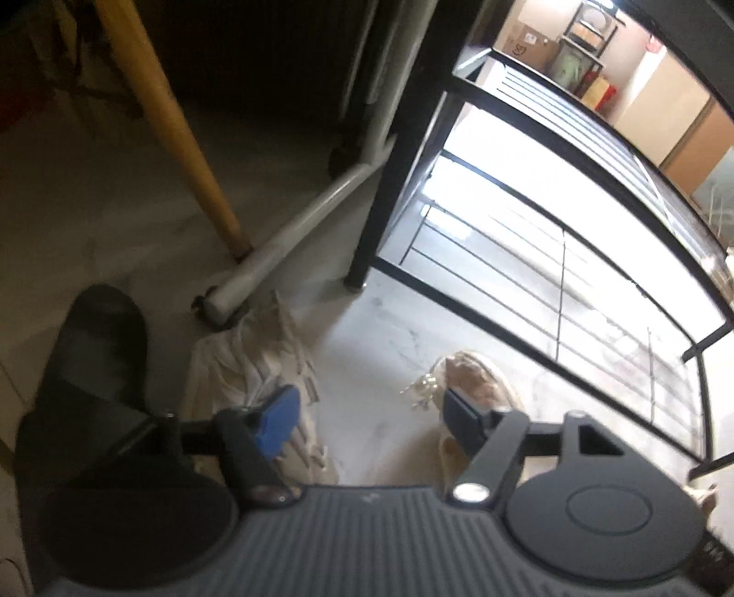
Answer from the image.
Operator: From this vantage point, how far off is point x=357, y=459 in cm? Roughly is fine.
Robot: approximately 32cm
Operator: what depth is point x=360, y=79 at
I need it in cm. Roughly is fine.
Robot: approximately 38cm
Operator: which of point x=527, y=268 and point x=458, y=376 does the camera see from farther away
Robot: point x=527, y=268
